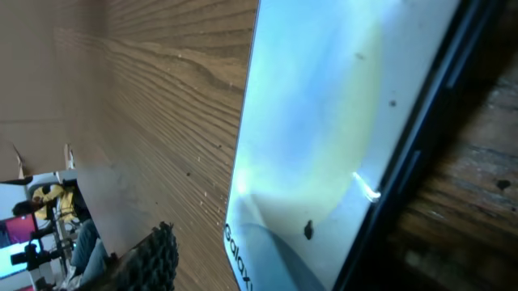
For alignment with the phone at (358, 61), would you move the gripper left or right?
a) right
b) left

a)

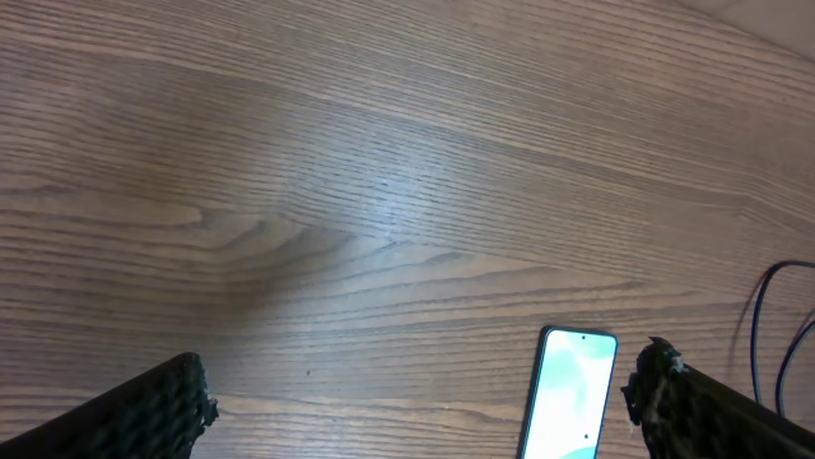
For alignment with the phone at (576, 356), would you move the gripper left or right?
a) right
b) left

a)

